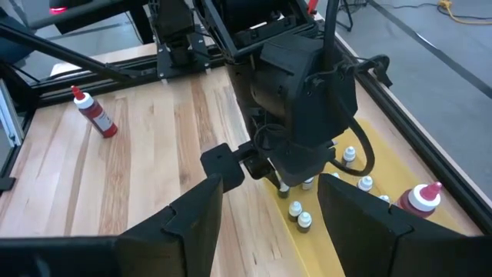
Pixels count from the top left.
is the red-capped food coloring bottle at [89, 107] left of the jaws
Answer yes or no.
Yes

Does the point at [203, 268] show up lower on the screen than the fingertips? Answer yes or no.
Yes.

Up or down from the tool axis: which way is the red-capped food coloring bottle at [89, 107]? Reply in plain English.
For pointing at the red-capped food coloring bottle at [89, 107], the required vertical shift in the tool frame is down.

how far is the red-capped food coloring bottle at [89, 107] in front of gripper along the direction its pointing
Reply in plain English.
The red-capped food coloring bottle at [89, 107] is 339 mm ahead.

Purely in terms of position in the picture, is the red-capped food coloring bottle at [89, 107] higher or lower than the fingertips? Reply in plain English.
The red-capped food coloring bottle at [89, 107] is higher in the picture.

